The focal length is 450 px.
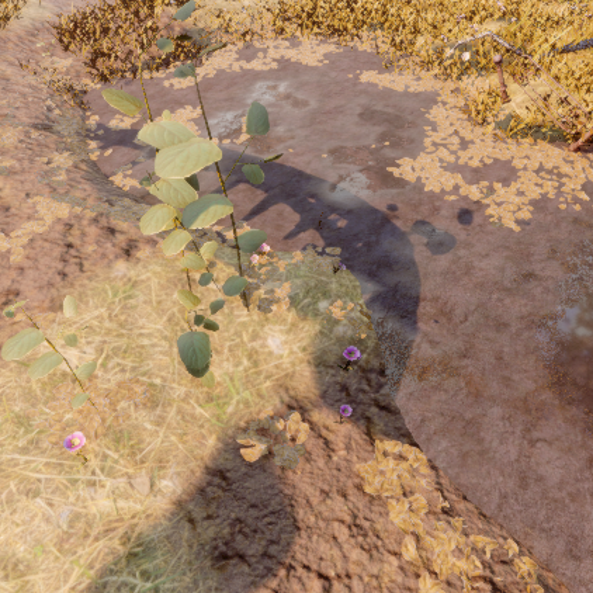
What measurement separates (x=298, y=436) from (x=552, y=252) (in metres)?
4.66

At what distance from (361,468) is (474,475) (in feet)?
3.72

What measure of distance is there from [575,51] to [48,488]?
487 inches

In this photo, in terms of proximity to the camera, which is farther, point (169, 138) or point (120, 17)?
point (120, 17)

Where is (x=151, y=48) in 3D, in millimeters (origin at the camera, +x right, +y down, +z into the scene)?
(-3525, -6144, 11735)

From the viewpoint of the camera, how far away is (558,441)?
4.43m

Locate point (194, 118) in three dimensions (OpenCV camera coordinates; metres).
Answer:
(-2.05, -3.68, 9.68)

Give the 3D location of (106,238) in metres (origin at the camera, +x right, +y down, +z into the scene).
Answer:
(-2.58, -0.80, 6.52)

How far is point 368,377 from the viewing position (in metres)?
5.10

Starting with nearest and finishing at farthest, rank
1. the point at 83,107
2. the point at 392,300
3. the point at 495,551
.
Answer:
the point at 495,551
the point at 392,300
the point at 83,107

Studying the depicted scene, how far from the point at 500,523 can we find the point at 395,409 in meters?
1.47

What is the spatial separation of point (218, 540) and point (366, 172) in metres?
6.28

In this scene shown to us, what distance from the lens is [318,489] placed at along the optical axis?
4.21 metres

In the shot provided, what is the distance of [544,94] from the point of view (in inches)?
348

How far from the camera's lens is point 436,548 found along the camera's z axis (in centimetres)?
376

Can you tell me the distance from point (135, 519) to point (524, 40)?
12178 mm

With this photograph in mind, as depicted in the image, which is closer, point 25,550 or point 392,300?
point 25,550

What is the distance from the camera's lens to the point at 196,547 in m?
3.81

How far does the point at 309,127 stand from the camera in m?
9.22

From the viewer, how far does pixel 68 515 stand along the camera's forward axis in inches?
155

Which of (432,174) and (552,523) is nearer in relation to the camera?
(552,523)

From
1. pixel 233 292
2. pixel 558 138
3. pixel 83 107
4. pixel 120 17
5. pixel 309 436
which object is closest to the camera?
pixel 309 436

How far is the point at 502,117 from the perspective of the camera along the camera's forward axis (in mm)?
8872
